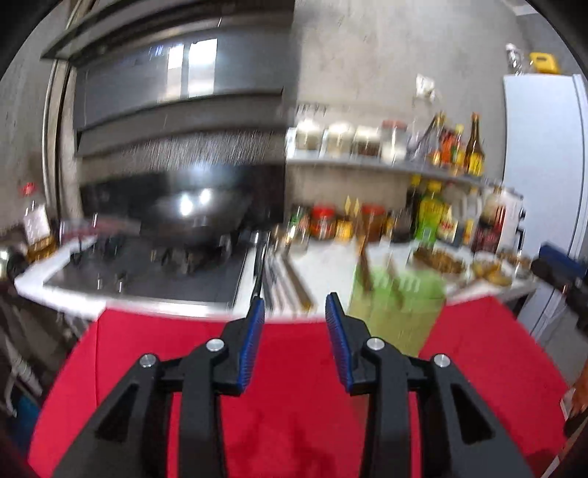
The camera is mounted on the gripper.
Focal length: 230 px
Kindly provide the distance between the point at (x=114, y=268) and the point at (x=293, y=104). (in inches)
29.5

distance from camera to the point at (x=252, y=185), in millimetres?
727

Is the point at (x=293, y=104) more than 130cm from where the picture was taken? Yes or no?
No.

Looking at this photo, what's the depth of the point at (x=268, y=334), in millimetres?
373

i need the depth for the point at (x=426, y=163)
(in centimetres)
62.3

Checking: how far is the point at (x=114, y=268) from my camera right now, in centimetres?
51.4

